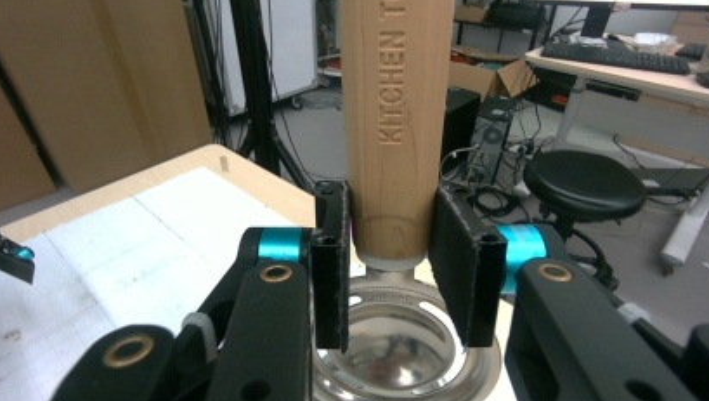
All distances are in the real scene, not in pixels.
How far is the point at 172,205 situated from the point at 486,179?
143.4 centimetres

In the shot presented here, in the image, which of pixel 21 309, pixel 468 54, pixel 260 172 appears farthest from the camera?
pixel 468 54

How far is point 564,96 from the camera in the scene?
94.63 inches

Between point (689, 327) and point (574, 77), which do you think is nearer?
point (689, 327)

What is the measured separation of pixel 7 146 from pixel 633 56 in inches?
94.69

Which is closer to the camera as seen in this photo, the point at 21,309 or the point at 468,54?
the point at 21,309

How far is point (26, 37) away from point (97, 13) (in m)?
0.270

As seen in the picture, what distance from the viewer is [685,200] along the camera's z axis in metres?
1.673

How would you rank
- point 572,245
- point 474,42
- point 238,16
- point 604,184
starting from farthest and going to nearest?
point 474,42 → point 572,245 → point 238,16 → point 604,184

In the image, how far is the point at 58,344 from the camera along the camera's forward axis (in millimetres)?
400

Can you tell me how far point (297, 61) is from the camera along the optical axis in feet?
8.071

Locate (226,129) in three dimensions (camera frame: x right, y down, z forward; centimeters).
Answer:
(-55.0, -30.5, 160.6)

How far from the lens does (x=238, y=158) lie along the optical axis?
0.752m

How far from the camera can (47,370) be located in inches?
14.84

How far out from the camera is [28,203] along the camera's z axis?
1665 millimetres

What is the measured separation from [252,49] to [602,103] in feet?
4.710

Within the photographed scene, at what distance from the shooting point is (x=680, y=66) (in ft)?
3.814

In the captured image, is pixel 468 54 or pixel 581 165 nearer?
pixel 581 165

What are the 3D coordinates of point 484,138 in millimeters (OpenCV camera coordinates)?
(563, -271, 1638)

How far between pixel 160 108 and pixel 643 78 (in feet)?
6.512

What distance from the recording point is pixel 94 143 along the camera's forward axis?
5.583 ft

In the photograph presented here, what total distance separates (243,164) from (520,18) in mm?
2501

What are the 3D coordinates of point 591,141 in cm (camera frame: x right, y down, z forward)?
(133.4, -33.2, 211.6)
